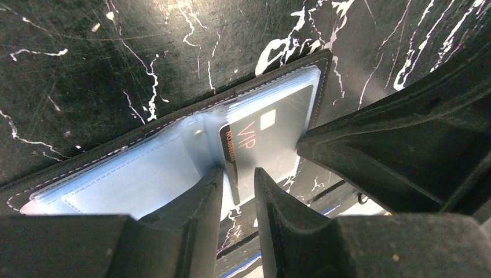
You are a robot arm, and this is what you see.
Input: to reach the card holder at <127, 185> do the jaws go right?
Output: no
Input: What is the distance that the fingertips are from the thin credit card?
Output: It measures 2.7 centimeters.
